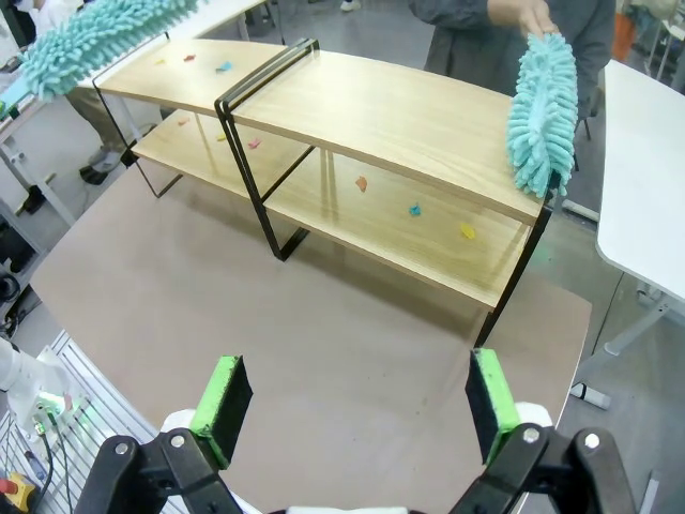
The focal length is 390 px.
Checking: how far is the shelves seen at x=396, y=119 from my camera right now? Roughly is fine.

I'd estimate 43 centimeters.

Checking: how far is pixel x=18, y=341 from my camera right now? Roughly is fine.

I'd estimate 170 centimeters.

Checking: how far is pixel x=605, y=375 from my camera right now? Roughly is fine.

I'd estimate 124 centimeters.

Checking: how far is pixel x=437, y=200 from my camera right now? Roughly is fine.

I'd estimate 59 centimeters.

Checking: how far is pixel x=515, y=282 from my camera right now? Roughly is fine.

I'd estimate 43 centimeters.

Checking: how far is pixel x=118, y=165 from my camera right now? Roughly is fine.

I'd estimate 244 centimeters.

